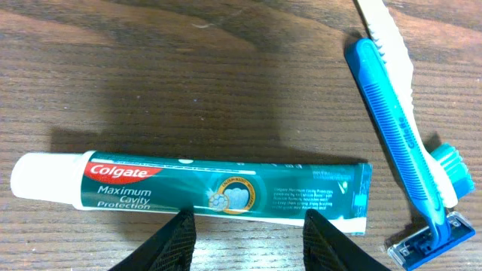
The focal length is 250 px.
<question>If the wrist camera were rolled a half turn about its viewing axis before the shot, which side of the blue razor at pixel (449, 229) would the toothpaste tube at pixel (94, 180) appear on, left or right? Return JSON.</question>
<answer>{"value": "right"}</answer>
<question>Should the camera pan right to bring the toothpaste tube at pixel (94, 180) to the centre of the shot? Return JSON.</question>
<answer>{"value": "no"}</answer>
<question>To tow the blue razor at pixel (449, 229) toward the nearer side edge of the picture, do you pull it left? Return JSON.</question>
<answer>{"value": "no"}</answer>
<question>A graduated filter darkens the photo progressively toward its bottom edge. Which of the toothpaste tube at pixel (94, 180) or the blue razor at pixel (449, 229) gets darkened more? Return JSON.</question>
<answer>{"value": "the blue razor"}</answer>
